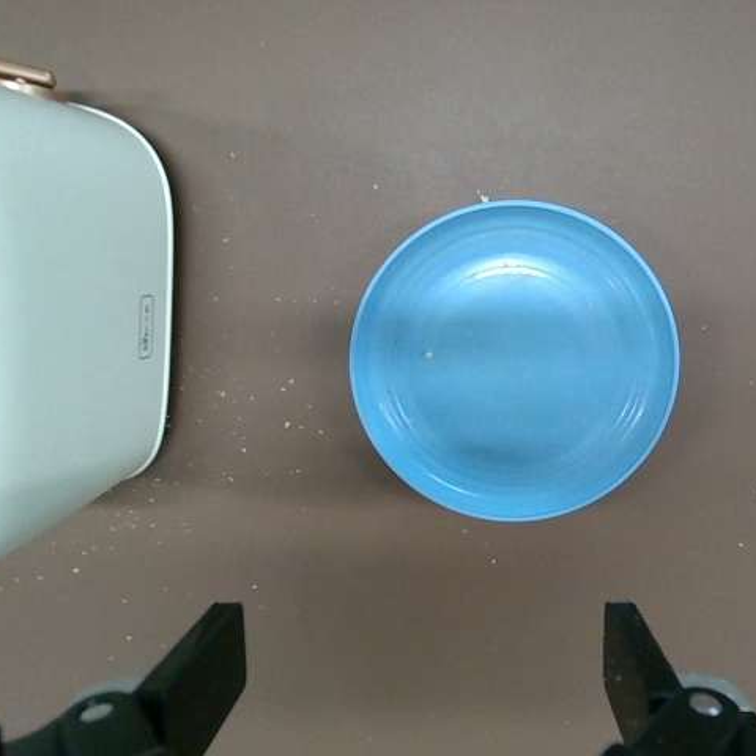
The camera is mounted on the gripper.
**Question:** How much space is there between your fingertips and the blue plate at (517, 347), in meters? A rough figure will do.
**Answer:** About 0.24 m.

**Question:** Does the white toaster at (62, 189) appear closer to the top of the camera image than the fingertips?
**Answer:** Yep.

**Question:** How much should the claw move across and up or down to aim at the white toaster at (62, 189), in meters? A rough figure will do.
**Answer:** Left: 0.17 m, then up: 0.14 m.

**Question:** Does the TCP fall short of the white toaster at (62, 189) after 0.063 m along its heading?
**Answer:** Yep.

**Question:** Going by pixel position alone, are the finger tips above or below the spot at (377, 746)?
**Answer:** Above.

